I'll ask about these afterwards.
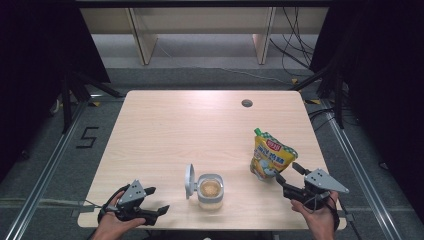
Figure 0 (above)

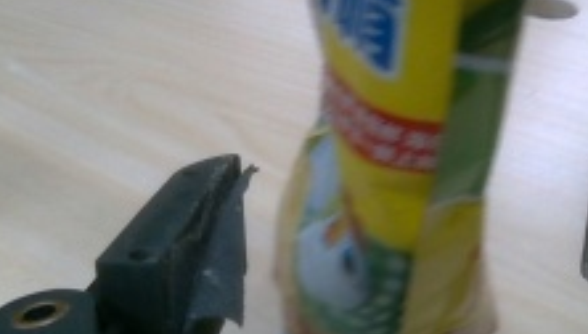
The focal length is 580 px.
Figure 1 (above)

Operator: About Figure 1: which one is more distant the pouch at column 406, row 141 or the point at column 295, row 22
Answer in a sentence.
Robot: Of the pouch at column 406, row 141 and the point at column 295, row 22, the one farther from the camera is the point at column 295, row 22.
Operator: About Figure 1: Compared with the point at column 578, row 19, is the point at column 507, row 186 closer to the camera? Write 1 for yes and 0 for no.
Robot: 1
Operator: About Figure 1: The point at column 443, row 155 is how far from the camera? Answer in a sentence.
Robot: The point at column 443, row 155 sits 98 millimeters from the camera.
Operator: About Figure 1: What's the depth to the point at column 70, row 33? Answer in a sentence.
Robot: The point at column 70, row 33 appears at a camera distance of 422 millimeters.
